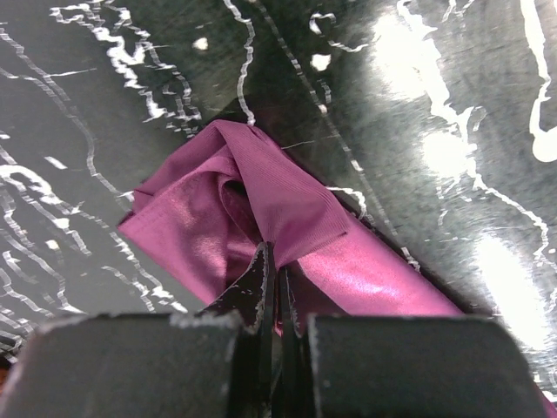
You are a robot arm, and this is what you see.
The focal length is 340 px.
the surface at [153, 293] z-depth:
21.7 centimeters.
camera proximity the surface at [47, 197] vs the surface at [389, 132]:
The surface at [389, 132].
the surface at [354, 308] depth estimate:
17.9 centimeters.
closer: the surface at [39, 171] or the surface at [373, 161]:
The surface at [373, 161].
measured depth of the surface at [22, 338]:
26.3 centimeters.
